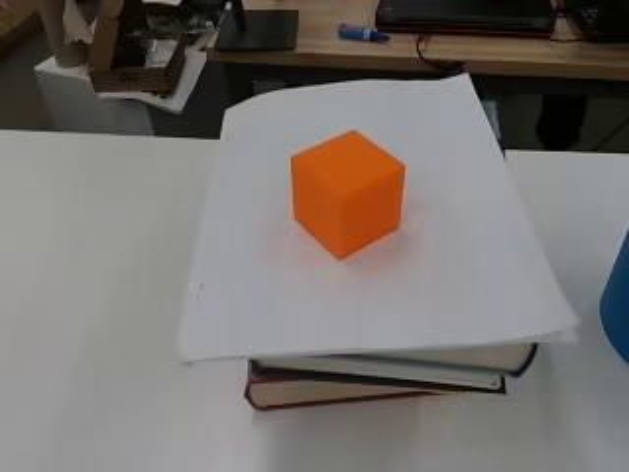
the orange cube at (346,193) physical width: 8 cm
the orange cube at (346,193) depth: 34 cm
